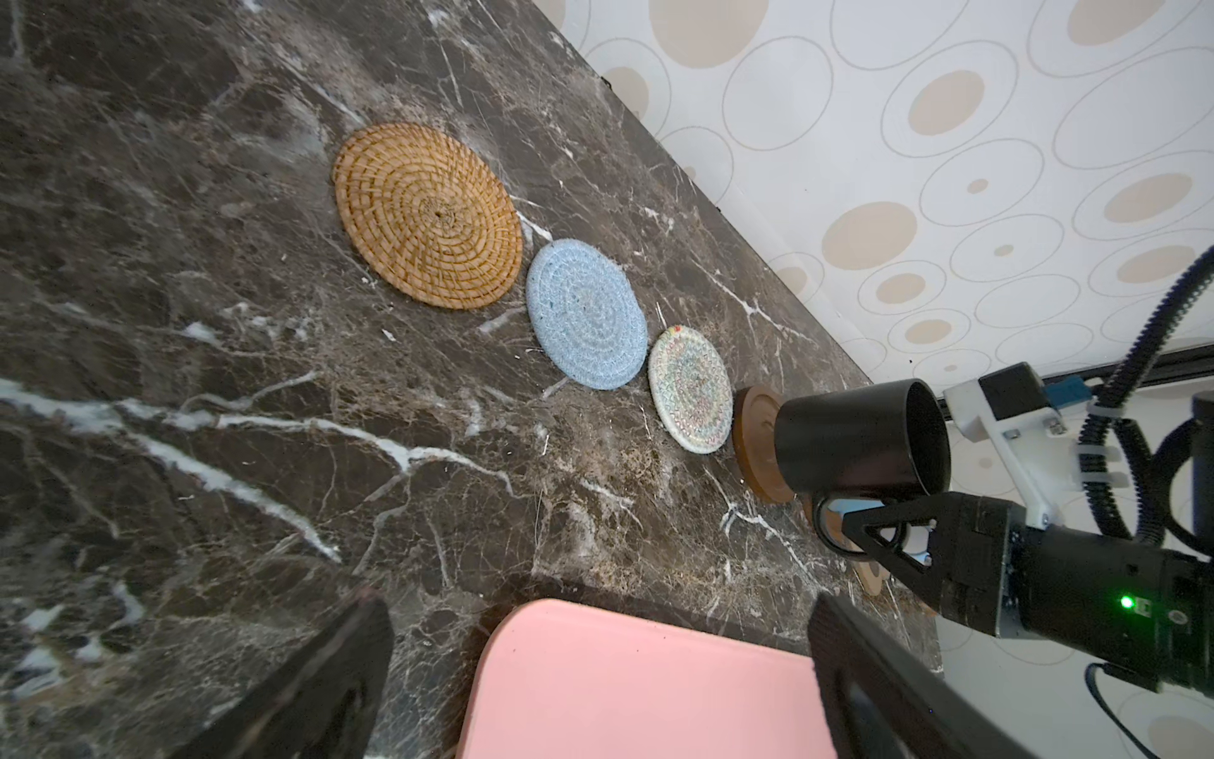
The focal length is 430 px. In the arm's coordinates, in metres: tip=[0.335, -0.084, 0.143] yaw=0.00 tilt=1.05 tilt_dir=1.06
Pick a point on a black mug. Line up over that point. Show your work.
Black mug: pixel (860, 434)
Going straight down, the gripper lands at: (399, 599)
Gap right in the picture ≈ 0.262 m
Gap up in the picture ≈ 0.093 m
Picture right, in the arm's axes = (cos(yaw), sin(yaw)) = (cos(0.00), sin(0.00)) = (1.000, 0.000)
Picture up, in the arm's axes = (-sin(yaw), cos(yaw)) = (0.000, 1.000)
Move = gap right × picture right + gap up × picture up = 0.262 × (1.000, 0.000) + 0.093 × (0.000, 1.000) = (0.262, 0.093) m
Goal = tip + move = (0.335, -0.084) + (0.262, 0.093) = (0.597, 0.009) m
Distance to move = √(0.262² + 0.093²) = 0.278 m
Lined up already (within 0.02 m)? 0.278 ≥ 0.02, so no
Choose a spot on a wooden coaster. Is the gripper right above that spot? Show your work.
Wooden coaster: pixel (756, 437)
Going straight down, the gripper lands at: (399, 599)
Gap right in the picture ≈ 0.301 m
Gap up in the picture ≈ 0.120 m
Picture right, in the arm's axes = (cos(yaw), sin(yaw)) = (cos(0.00), sin(0.00)) = (1.000, 0.000)
Picture up, in the arm's axes = (-sin(yaw), cos(yaw)) = (0.000, 1.000)
Move = gap right × picture right + gap up × picture up = 0.301 × (1.000, 0.000) + 0.120 × (0.000, 1.000) = (0.301, 0.120) m
Goal = tip + move = (0.335, -0.084) + (0.301, 0.120) = (0.636, 0.036) m
Distance to move = √(0.301² + 0.120²) = 0.324 m
Lined up (within 0.02 m)? 0.324 ≥ 0.02, so no
